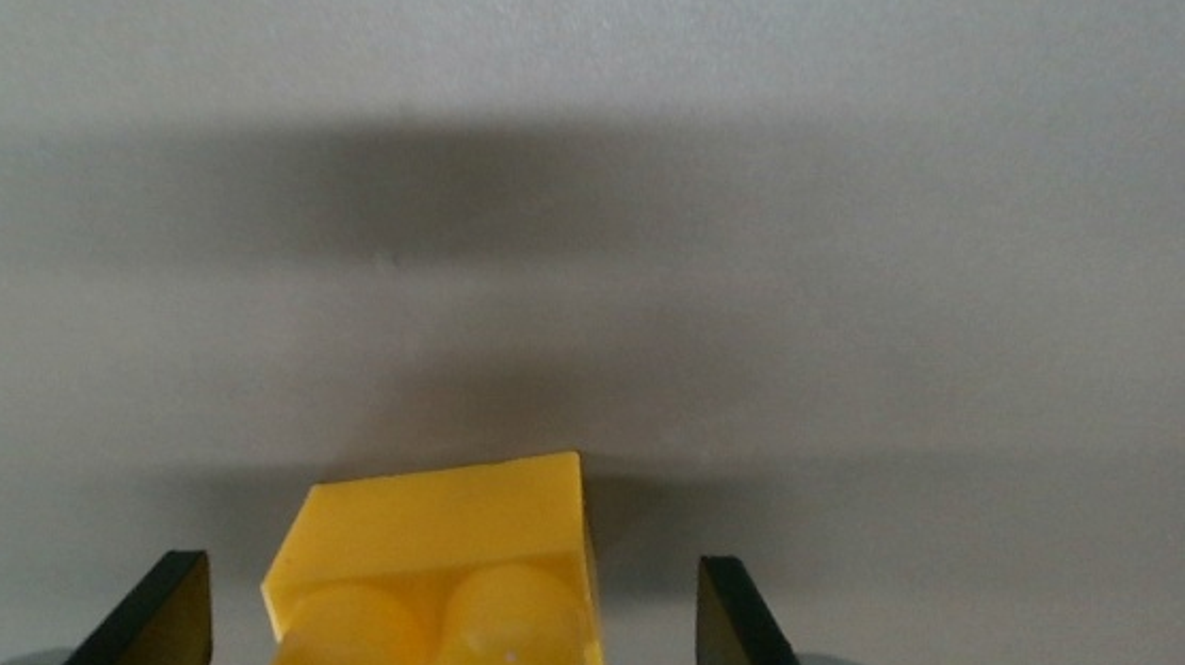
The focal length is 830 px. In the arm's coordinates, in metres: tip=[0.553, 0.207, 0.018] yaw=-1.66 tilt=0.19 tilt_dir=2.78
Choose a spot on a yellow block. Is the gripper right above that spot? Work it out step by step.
Yellow block: pixel (420, 587)
Spot straight below the gripper: (457, 573)
Offset right in the image ≈ -0.006 m
Offset up in the image ≈ 0.001 m
Image right, in the arm's axes = (cos(yaw), sin(yaw)) = (cos(-1.66), sin(-1.66)) = (-0.089, -0.996)
Image up, in the arm's axes = (-sin(yaw), cos(yaw)) = (0.996, -0.089)
Move = offset right * image right + offset up * image up = -0.006 * (-0.089, -0.996) + 0.001 * (0.996, -0.089) = (0.002, 0.006) m
Goal = tip + move = (0.553, 0.207) + (0.002, 0.006) = (0.555, 0.213) m
Length of the move = sqrt(0.002^2 + 0.006^2) = 0.006 m
Lined up (within 0.02 m)? 0.006 < 0.02, so yes
